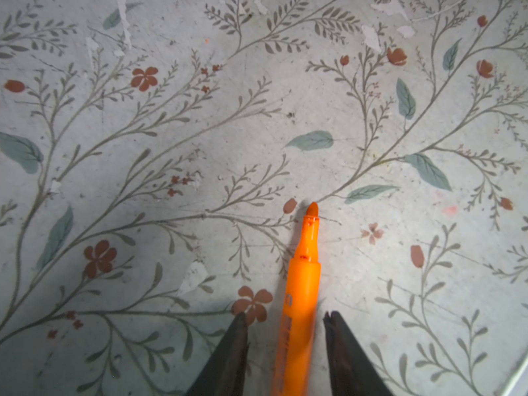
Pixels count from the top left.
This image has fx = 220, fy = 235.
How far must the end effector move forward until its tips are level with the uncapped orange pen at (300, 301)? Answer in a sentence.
Only counting the approach direction, the uncapped orange pen at (300, 301) is forward of the fingertip plane by 6mm.
